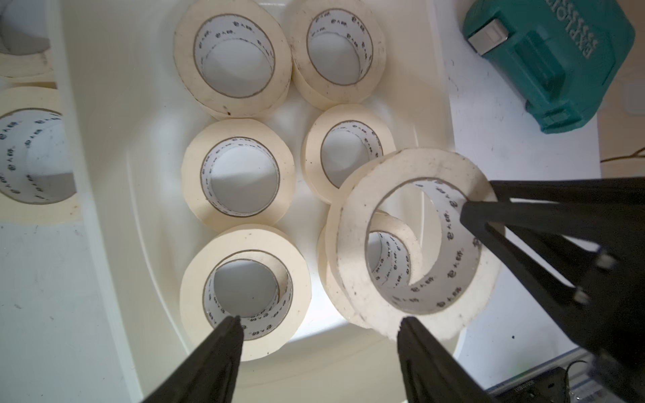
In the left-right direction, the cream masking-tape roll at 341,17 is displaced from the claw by 0.9 inches right.
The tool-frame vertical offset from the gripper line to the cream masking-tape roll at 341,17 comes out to 5.8 inches up.
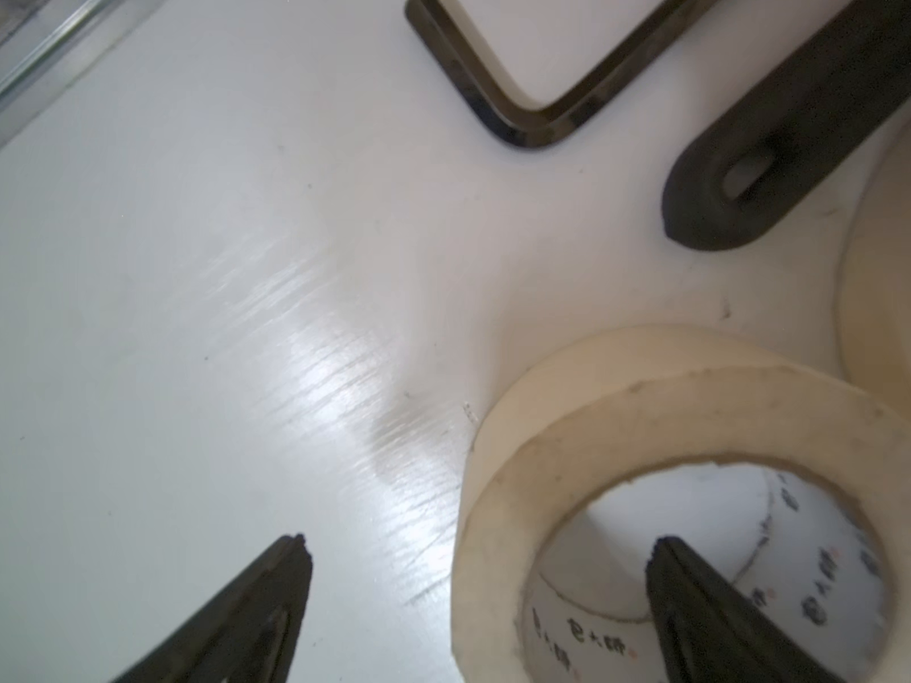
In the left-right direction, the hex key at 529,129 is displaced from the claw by 0.5 inches right.
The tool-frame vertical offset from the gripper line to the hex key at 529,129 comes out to 3.5 inches up.
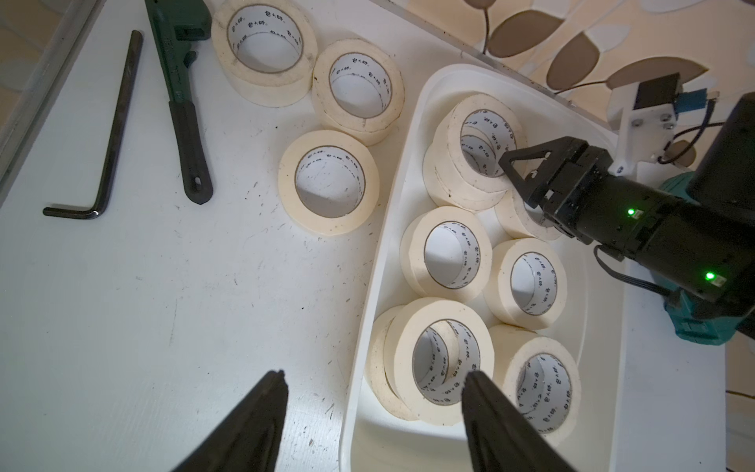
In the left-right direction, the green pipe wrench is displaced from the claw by 8.5 inches left.
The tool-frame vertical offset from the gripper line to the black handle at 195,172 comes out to 0.6 inches up.
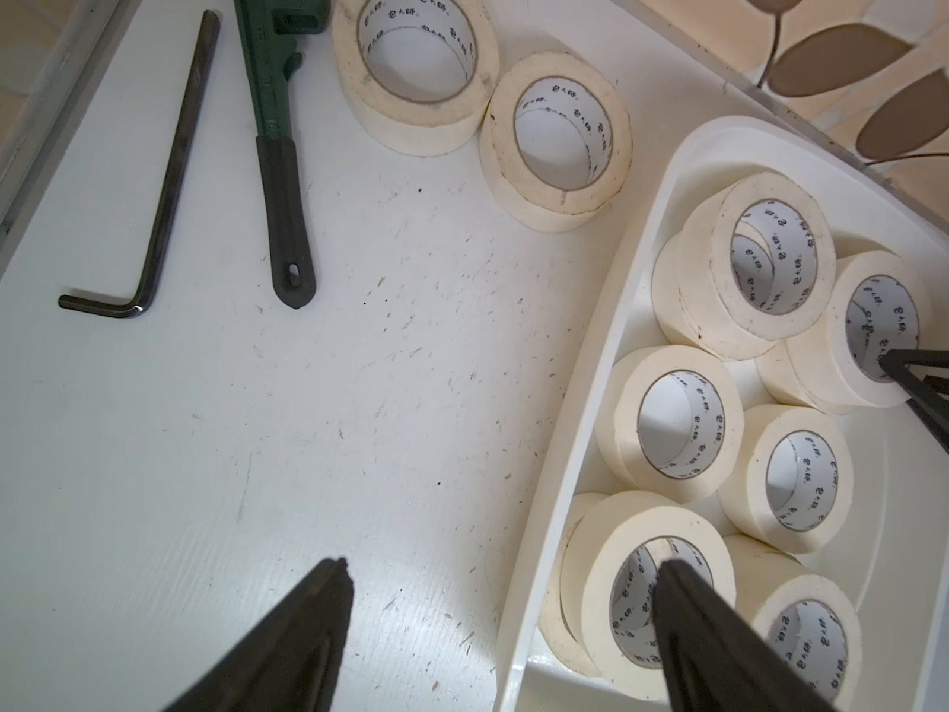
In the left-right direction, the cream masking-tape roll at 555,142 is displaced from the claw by 1.7 inches right.
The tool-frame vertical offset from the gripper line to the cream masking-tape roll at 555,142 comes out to 3.4 inches up.
